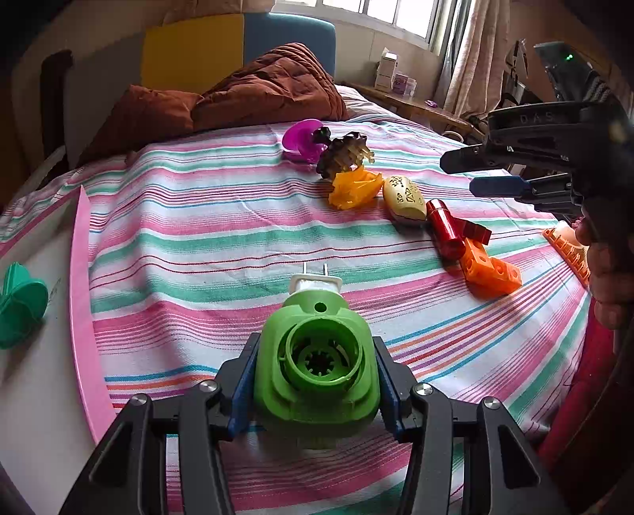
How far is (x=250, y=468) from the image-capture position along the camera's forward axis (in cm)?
7.7

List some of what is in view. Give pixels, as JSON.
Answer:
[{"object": "pink-edged white tray", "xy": [83, 301]}]

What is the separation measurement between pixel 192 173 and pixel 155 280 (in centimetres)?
15.9

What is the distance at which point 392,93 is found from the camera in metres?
0.886

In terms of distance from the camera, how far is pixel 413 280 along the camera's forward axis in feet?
0.553

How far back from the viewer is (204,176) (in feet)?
0.728

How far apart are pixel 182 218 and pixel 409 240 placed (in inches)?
7.64

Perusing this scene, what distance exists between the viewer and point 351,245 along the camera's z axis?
0.184 metres

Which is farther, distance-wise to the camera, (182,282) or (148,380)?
(182,282)

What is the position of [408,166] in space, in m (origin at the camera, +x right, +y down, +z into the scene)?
(0.139, -0.164, 0.317)

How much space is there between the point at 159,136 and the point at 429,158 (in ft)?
1.480

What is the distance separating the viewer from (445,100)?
43.55 inches

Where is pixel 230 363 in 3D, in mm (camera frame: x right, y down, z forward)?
(-33, 34, 87)

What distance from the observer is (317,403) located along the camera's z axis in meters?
0.072

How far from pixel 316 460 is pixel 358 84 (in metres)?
1.357

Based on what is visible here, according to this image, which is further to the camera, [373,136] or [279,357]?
[373,136]

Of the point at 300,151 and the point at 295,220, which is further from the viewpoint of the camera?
the point at 300,151

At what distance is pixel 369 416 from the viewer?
74 mm
